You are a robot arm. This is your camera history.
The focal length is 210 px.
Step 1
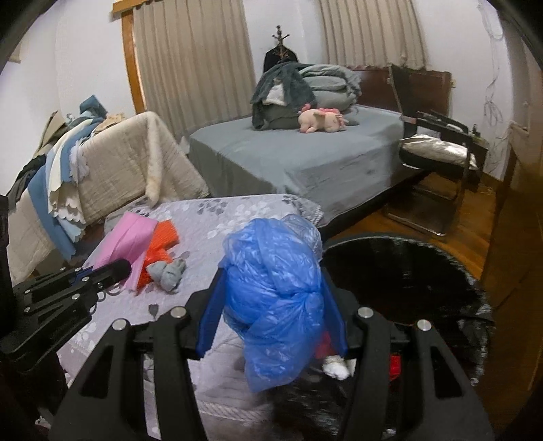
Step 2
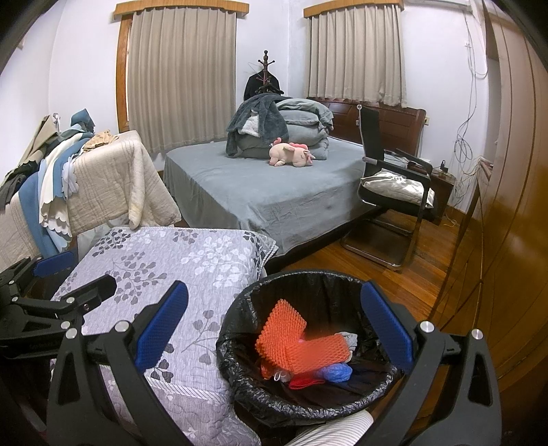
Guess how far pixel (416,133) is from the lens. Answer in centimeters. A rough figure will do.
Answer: 167 centimeters
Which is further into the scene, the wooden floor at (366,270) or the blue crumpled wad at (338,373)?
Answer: The wooden floor
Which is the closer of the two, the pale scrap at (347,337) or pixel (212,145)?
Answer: The pale scrap at (347,337)
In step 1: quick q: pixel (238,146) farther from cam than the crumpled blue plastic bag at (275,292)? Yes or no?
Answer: Yes
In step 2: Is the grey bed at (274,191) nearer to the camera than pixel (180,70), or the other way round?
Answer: The grey bed at (274,191)
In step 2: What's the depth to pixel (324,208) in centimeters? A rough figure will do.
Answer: 116 centimeters
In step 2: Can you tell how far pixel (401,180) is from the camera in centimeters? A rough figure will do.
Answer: 114 centimeters
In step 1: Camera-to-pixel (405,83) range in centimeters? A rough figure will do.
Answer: 83 centimeters
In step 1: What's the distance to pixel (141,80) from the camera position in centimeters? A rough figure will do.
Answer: 161 centimeters
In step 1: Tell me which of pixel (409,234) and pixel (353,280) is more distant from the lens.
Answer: Pixel (409,234)
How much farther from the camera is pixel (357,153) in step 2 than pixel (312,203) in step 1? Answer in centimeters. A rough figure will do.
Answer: 121 centimeters
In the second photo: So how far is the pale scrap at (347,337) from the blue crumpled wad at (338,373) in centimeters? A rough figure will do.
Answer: 11 centimeters
